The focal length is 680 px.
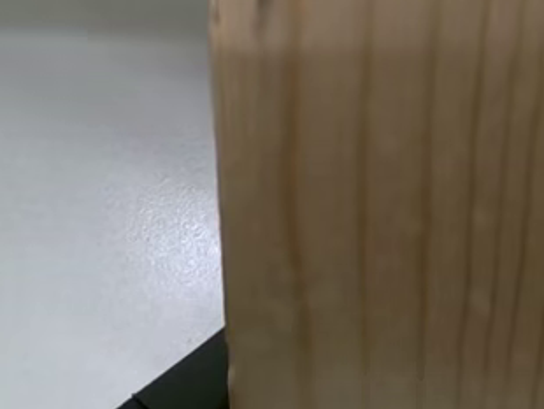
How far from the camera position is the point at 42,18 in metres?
0.12

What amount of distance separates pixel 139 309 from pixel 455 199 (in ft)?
0.33

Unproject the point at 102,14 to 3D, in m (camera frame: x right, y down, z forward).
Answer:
(-0.028, -0.032, 0.118)

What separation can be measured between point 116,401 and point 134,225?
4.6 cm

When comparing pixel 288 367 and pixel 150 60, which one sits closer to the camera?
pixel 288 367

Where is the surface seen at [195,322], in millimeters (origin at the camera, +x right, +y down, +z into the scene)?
(-16, 25, 144)

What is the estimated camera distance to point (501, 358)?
0.206 feet

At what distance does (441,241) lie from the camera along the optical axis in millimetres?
60

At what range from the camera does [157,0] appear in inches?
4.55

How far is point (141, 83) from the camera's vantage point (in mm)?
123

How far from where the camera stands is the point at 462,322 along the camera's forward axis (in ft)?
0.20

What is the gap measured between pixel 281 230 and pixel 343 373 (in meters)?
0.02

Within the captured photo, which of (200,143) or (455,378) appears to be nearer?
(455,378)

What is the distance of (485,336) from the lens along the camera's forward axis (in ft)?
0.20

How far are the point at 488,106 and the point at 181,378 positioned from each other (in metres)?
0.05

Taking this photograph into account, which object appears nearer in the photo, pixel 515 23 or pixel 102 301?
pixel 515 23

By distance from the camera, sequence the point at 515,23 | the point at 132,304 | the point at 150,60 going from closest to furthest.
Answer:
the point at 515,23
the point at 150,60
the point at 132,304

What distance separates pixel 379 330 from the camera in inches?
2.51

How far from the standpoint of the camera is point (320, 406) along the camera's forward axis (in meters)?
0.07

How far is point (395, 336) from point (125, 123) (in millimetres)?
78

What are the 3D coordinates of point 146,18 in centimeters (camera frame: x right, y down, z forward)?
(-2.1, -3.1, 11.7)

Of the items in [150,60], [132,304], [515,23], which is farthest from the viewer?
[132,304]
